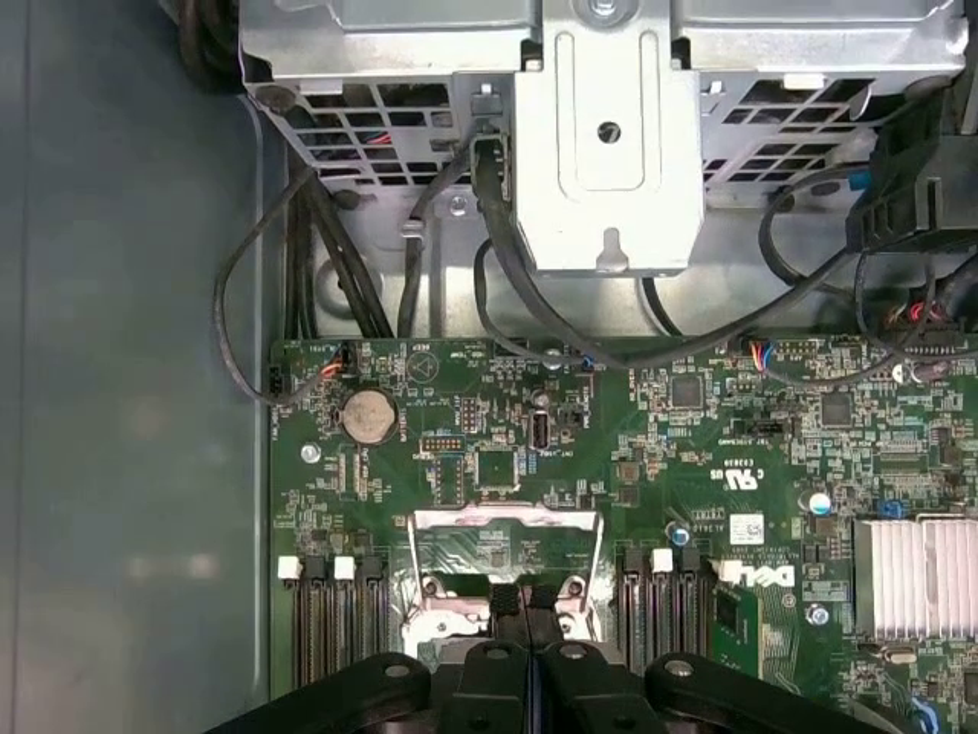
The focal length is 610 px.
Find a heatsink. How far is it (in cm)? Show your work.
Position in the image: (914, 566)
Edge pixels: (916, 522), (916, 638)
Size in pixels = 638 - 522 = 116 px
Actual size ≈ 4.3 cm
Distance = focal length × actual size / size in pixels = 610 × 4.3 / 116 = 22.6 cm
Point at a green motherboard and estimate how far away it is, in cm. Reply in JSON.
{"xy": [708, 508], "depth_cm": 23.2}
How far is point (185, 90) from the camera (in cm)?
17.8
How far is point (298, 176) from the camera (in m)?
0.224
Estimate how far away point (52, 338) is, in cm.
12.1
